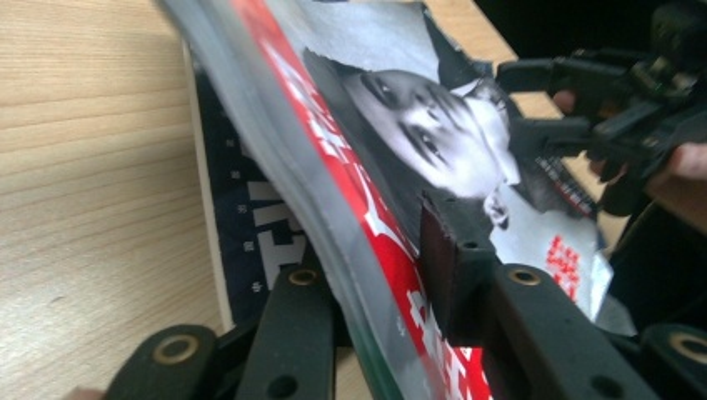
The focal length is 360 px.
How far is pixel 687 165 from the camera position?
20.1 centimetres

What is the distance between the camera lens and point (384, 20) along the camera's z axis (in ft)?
0.720

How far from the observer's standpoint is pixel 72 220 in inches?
5.42

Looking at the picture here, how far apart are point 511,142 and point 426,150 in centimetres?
6.6

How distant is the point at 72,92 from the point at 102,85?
0.013 metres

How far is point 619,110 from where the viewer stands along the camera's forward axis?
24.0cm

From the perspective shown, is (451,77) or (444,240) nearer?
(444,240)

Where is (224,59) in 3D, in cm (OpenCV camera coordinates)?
(-2.7, -2.9, 7.4)

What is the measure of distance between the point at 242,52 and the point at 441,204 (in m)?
0.059

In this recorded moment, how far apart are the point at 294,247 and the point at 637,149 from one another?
18.7 centimetres

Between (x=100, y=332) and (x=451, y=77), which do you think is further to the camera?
(x=451, y=77)

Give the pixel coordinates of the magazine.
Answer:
[359, 192]

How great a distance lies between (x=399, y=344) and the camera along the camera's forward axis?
7.5 cm

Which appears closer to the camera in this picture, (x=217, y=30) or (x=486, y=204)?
(x=217, y=30)

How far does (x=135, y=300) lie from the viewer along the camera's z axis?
0.447ft

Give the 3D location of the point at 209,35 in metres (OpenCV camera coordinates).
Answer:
(-0.029, -0.034, 0.074)

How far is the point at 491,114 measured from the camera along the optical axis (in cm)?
22.7

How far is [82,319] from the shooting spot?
125mm
